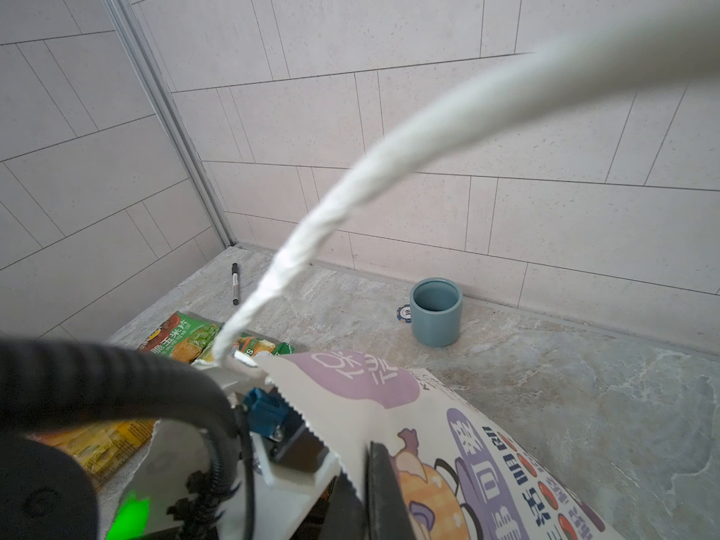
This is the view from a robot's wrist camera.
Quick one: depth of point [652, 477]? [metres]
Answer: I'd estimate 0.292 m.
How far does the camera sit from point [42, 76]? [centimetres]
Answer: Approximately 54.2 cm.
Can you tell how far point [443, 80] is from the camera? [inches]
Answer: Somewhere near 15.9 in.
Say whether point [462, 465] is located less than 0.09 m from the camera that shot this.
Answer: No.
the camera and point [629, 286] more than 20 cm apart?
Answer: Yes.
